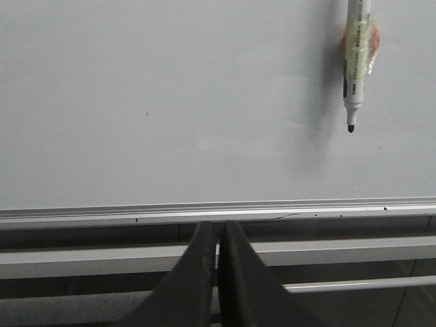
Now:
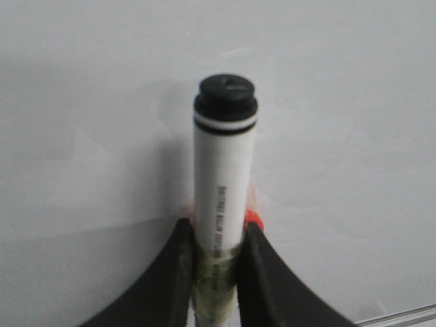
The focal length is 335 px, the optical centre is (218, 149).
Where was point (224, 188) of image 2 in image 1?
out of view
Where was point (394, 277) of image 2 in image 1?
out of view
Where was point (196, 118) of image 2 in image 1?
out of view
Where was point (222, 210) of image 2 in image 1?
out of view
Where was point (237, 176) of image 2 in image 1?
out of view
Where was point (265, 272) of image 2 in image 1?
on the gripper
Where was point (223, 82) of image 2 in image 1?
out of view
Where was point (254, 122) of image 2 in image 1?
out of view
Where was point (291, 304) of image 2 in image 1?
on the gripper
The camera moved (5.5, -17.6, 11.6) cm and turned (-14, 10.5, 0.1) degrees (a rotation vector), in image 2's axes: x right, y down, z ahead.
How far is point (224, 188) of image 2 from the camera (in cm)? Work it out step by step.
Same point in image 1: out of view, so can't triangulate
Depth ≈ 8.5 cm
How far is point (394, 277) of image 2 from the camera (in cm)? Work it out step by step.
Same point in image 1: out of view, so can't triangulate
Depth ≈ 20.2 cm
